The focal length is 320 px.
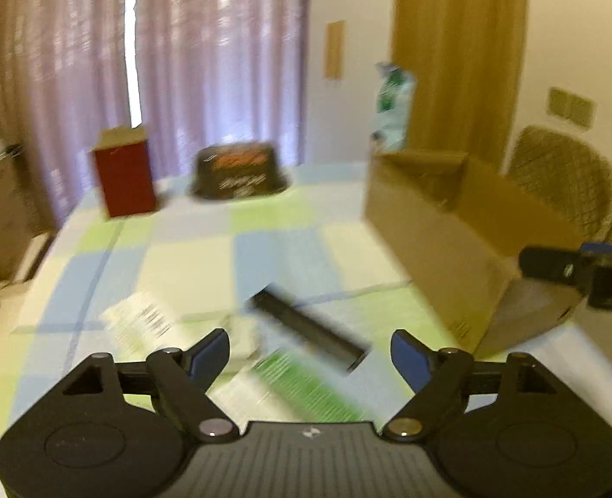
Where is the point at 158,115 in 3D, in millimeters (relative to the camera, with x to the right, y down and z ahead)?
(-701, -636, 1335)

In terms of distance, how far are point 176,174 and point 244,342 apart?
4.665 ft

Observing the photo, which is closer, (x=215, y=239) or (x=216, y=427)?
(x=216, y=427)

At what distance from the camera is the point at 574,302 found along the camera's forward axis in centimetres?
32.8

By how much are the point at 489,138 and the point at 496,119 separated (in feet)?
0.23

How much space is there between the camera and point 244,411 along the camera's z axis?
0.773ft

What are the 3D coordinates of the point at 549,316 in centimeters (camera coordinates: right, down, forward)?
(31.0, 8.4, 31.9)

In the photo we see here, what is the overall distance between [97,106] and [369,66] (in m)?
1.23

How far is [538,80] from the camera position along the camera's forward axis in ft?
2.36

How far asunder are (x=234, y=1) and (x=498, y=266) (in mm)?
1510

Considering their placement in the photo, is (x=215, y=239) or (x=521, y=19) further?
(x=521, y=19)

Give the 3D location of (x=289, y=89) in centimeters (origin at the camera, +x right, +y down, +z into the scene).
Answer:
(-8.0, -75.8, 141.0)

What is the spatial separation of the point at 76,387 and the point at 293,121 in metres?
1.59

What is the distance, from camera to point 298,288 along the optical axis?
1.389ft

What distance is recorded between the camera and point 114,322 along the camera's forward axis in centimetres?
32.1

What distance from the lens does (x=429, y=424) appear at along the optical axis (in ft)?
0.19

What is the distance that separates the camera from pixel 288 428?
6.0 cm

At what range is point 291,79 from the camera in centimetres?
138.1

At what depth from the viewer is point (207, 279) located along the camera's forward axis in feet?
1.41

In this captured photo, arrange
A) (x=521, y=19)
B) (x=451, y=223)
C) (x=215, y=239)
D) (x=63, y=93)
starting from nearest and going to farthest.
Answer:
(x=451, y=223), (x=215, y=239), (x=521, y=19), (x=63, y=93)

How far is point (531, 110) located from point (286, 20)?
3.599ft

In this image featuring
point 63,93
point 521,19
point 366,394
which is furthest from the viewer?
point 63,93

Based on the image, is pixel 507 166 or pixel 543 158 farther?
pixel 507 166
